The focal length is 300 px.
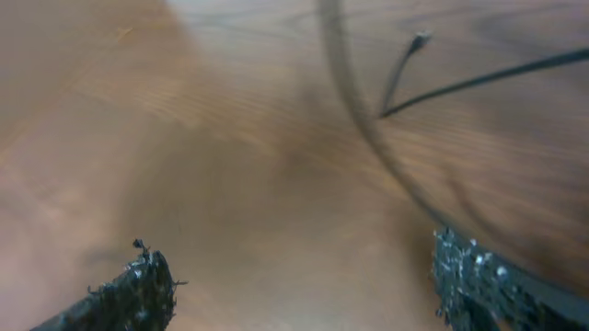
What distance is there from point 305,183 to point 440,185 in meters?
0.128

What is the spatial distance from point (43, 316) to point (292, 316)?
1.005 feet

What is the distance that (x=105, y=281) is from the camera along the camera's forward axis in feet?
1.109

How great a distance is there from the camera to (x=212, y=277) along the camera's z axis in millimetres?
292

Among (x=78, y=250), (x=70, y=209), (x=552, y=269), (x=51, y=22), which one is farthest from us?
(x=51, y=22)

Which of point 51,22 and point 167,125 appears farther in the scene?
point 51,22

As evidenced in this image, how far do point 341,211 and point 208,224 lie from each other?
14.9cm

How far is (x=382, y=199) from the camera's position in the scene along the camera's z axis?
274 millimetres

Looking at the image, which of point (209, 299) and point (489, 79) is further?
point (489, 79)

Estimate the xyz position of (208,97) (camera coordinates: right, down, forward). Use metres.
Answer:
(-0.130, -0.103, 0.466)

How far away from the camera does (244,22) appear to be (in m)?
0.565

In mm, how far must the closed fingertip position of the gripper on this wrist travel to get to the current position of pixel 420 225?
189

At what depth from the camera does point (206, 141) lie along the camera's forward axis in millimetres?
410

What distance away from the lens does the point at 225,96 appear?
0.452 meters

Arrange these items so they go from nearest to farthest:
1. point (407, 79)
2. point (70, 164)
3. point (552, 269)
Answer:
point (552, 269)
point (407, 79)
point (70, 164)

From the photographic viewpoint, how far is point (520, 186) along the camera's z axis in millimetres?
238

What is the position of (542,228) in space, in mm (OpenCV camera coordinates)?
(184, 47, 217)

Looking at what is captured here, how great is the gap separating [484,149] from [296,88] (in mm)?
233

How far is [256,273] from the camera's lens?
279 mm

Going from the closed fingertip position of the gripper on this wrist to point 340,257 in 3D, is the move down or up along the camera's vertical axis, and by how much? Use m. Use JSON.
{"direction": "down", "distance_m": 0.046}

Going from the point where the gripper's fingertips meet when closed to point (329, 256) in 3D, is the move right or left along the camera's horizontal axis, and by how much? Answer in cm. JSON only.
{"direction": "right", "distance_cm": 3.4}

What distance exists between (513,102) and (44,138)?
773mm

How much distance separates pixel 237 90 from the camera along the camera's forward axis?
44.9 cm

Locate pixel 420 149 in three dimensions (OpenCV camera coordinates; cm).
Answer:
(12.4, -1.4, 28.8)

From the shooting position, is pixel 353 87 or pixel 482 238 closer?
pixel 482 238

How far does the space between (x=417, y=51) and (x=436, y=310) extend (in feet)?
1.147

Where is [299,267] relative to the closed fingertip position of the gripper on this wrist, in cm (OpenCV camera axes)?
(0.7, 5.7, 17.2)
